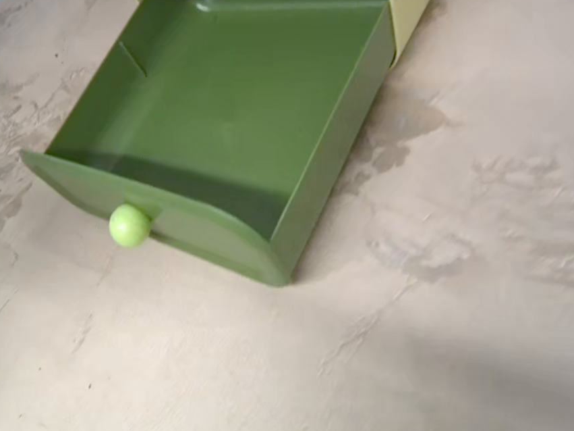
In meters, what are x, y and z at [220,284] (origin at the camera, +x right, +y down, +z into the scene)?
(-0.041, 0.038, 0.264)

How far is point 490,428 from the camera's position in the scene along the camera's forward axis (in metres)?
0.194

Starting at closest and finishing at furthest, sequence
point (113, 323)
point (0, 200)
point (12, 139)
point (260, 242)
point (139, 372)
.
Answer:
point (260, 242)
point (139, 372)
point (113, 323)
point (0, 200)
point (12, 139)

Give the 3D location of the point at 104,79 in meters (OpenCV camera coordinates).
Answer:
(-0.141, -0.097, 0.336)

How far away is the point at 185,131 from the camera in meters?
0.337

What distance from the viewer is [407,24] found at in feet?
0.931

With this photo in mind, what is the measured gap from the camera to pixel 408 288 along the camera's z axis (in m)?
0.233

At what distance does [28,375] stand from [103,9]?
1.292 ft

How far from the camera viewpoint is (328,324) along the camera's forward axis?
0.234 meters

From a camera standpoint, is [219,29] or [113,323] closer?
[113,323]

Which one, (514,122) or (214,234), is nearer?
(214,234)

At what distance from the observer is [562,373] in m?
0.198

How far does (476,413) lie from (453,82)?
0.172 metres

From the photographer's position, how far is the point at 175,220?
0.231 m

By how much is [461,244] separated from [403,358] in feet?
0.195

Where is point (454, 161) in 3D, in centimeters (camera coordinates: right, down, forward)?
(8.3, -2.5, 26.1)

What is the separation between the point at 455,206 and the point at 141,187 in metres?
0.157

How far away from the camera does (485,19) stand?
30.5 centimetres

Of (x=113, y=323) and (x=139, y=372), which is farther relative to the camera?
(x=113, y=323)

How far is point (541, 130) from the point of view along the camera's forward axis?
257 mm

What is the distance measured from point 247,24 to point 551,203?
0.805 ft

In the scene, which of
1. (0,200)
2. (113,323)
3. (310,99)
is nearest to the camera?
(113,323)

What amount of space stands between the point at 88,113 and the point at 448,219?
25.4 centimetres
